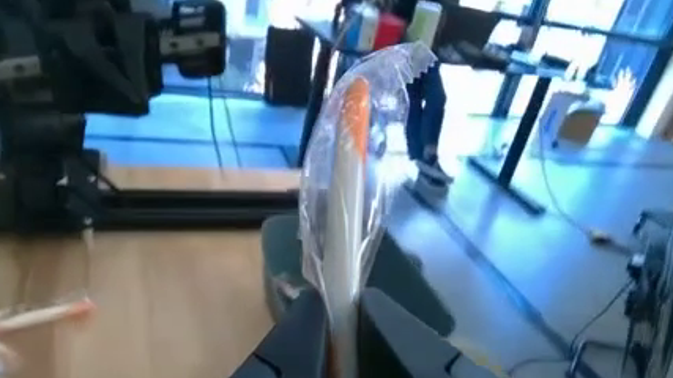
hey which is further back, point (576, 377) or the wrapped toothbrush at pixel (353, 142) point (576, 377)
Estimate the camera's range to point (103, 13). Give it in m. Digits only. 0.32
How much distance separates the camera from point (557, 186), in m? Digits only. 3.52
